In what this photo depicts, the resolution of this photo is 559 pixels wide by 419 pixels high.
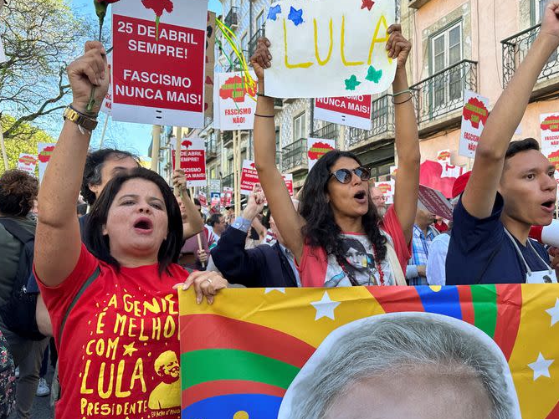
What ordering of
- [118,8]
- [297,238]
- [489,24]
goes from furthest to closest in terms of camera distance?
[489,24] > [118,8] > [297,238]

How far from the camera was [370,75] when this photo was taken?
257cm

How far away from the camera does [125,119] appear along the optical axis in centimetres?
303

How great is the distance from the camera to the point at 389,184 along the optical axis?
933cm

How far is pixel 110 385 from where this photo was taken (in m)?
1.59

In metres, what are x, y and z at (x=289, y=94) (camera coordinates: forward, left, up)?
(2.53, -0.05, 0.55)

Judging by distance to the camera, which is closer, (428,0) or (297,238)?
(297,238)

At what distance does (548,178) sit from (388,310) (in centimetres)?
100

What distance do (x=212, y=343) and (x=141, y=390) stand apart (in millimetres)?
252

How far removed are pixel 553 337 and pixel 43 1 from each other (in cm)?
2138

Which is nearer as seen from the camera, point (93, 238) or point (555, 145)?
point (93, 238)

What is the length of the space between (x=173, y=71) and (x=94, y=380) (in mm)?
2120

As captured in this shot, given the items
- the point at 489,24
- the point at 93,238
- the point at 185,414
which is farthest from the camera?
the point at 489,24

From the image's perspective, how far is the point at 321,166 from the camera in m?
2.66

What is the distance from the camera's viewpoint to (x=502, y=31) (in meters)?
11.9

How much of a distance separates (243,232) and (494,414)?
2016 mm

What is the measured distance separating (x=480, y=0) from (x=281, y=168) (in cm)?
1406

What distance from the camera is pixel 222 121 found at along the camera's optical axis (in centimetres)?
743

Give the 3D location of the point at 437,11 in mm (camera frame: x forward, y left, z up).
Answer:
(13974, -4234, 5321)

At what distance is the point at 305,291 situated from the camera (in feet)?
5.54

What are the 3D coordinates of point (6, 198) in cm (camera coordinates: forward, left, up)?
(324, 165, 7)

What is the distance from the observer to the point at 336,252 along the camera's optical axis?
89.5 inches

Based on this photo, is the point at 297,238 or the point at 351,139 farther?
the point at 351,139
